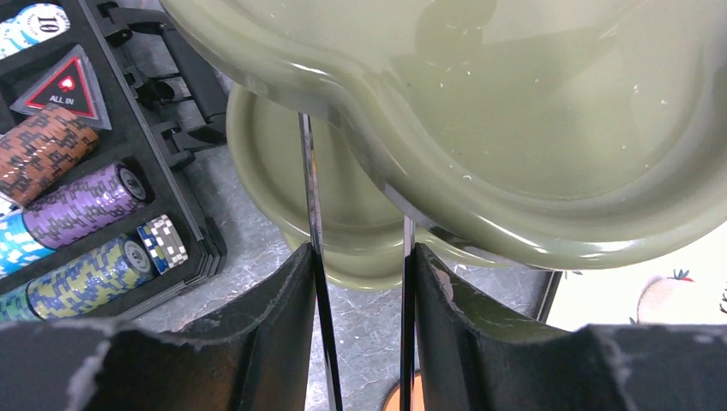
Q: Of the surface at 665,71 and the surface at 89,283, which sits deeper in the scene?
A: surface at 89,283
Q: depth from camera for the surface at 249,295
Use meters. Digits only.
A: 0.093
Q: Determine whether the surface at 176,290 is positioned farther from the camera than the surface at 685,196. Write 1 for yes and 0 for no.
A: 1
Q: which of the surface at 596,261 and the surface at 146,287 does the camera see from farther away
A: surface at 146,287
